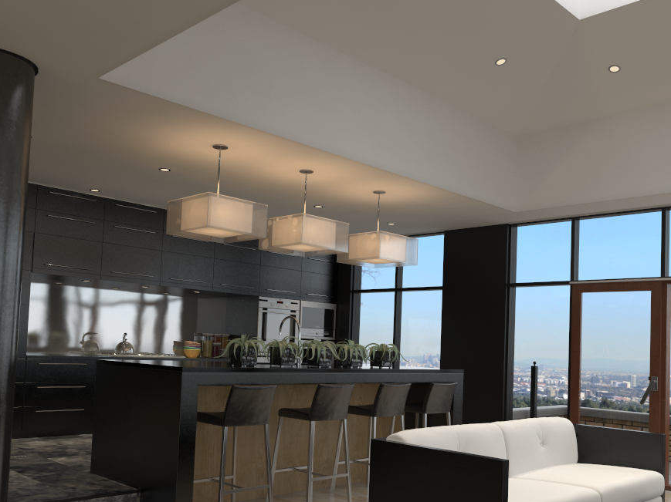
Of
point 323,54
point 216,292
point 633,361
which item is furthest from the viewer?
point 216,292

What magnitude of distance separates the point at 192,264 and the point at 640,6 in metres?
5.19

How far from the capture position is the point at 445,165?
645cm

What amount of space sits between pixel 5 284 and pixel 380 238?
336 centimetres

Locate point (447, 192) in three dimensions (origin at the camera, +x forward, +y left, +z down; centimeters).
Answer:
(652, -106, -55)

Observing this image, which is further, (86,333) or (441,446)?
(86,333)

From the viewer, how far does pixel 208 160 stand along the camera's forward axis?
5727mm

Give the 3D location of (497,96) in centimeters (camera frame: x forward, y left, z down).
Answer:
(658, -152, -144)

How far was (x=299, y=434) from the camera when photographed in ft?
18.6

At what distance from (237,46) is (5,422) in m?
2.83

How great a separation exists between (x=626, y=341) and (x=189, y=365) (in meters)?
4.52

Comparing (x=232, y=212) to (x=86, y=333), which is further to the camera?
(x=86, y=333)

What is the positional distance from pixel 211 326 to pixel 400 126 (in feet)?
13.9

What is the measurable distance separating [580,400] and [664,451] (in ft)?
8.69

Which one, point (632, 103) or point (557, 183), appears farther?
point (557, 183)

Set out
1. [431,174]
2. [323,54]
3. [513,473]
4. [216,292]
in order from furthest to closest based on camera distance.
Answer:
[216,292]
[431,174]
[323,54]
[513,473]

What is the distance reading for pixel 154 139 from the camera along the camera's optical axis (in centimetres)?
520

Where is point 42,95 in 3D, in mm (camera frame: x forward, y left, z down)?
(4344, 1838, -972)

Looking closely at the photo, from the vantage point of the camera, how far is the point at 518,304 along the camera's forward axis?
7796 millimetres

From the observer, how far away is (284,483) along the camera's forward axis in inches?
217

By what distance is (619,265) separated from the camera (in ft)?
23.1

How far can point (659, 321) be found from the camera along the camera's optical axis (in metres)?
6.61

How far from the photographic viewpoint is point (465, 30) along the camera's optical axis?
5.54m
